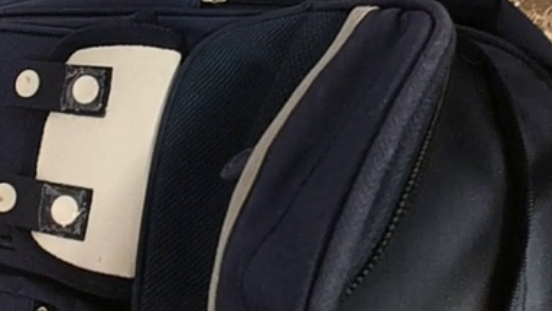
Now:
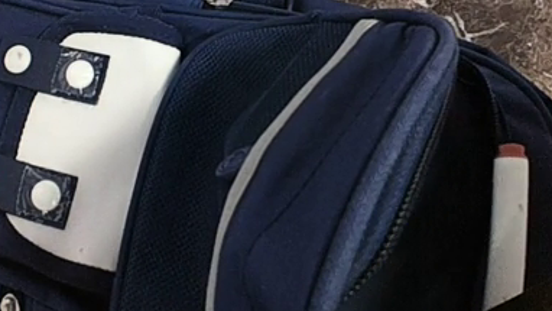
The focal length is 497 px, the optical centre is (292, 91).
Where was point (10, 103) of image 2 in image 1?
[25, 126]
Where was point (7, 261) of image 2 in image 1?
[35, 277]
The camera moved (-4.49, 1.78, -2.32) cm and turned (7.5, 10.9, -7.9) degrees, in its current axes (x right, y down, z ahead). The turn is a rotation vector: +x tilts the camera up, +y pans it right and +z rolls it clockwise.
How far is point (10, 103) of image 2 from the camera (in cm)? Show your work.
Same point in image 1: (25, 126)
Lens distortion: too large to triangulate
Depth ~ 21.6 cm
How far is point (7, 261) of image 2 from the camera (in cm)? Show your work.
Same point in image 1: (35, 277)
Lens distortion: too large to triangulate
Depth ~ 18.9 cm
